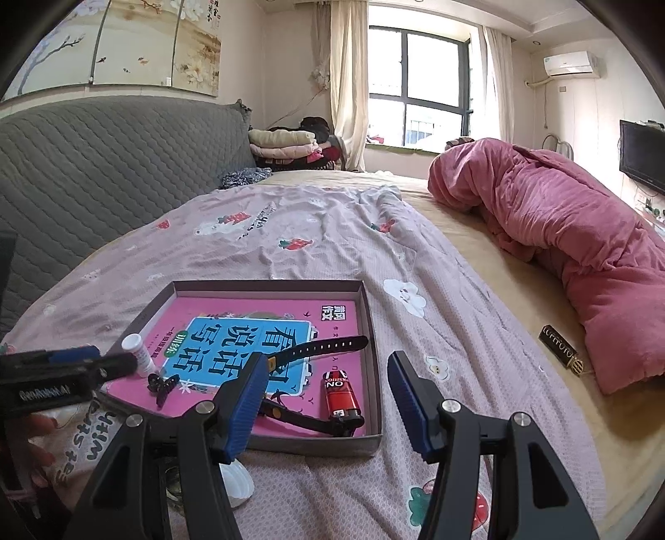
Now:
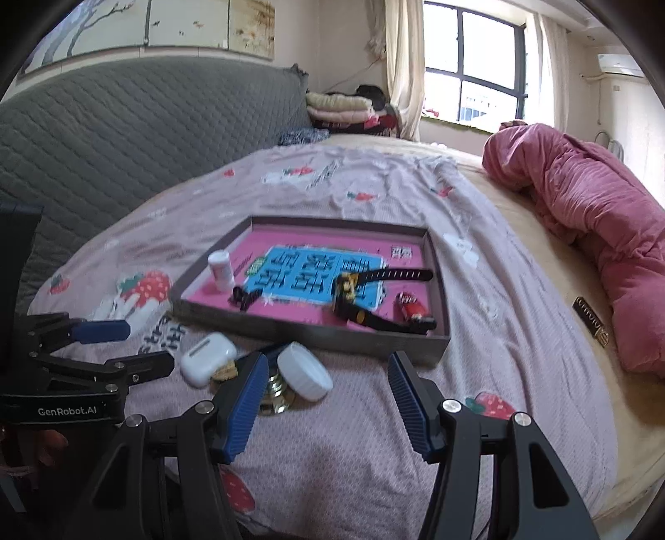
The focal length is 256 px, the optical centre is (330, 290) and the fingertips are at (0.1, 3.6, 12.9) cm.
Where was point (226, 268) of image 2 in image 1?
[140, 353]
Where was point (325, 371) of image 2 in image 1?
[245, 473]
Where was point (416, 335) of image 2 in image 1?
[340, 437]
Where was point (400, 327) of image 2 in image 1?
[324, 423]
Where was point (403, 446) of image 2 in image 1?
out of view
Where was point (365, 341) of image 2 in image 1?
[283, 444]
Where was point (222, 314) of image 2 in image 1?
[139, 408]
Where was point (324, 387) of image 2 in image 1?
[240, 497]
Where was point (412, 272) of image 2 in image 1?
[342, 343]
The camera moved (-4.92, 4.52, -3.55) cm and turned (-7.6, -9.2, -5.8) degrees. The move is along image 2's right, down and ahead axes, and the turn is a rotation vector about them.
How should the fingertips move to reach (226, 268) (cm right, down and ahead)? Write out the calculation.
Same point in image 1: (140, 353)
Lens distortion: too large to triangulate
Estimated depth ≈ 28.5 cm
Right of the camera ≈ -12.3 cm
Down from the camera ≈ -2.6 cm
Offset = (right, down, depth) - fingertips = (-12.3, -2.6, 28.5) - (0.1, 3.6, 12.9) = (-12.4, -6.2, 15.6) cm
Between the fingers? no
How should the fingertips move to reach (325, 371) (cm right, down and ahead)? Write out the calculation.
Same point in image 1: (245, 473)
Lens distortion: too large to triangulate
Estimated depth ≈ 21.9 cm
Right of the camera ≈ -0.4 cm
Down from the camera ≈ 7.2 cm
Offset = (right, down, depth) - fingertips = (-0.4, 7.2, 21.9) - (0.1, 3.6, 12.9) = (-0.5, 3.6, 9.0) cm
Between the fingers? no
